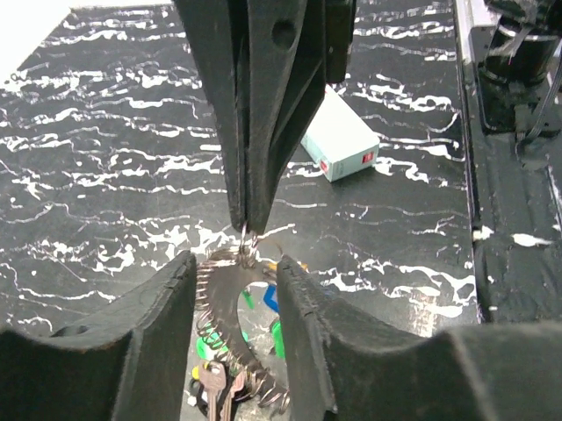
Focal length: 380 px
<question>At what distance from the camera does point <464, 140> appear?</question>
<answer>424 mm</answer>
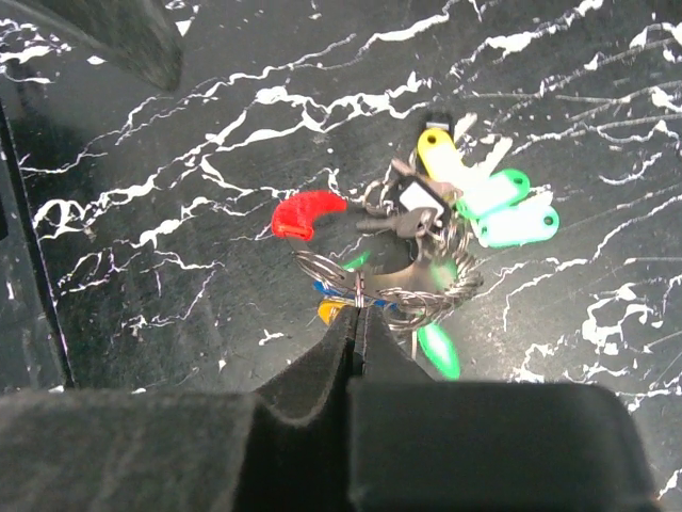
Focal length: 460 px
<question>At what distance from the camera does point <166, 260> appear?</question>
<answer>312 mm</answer>
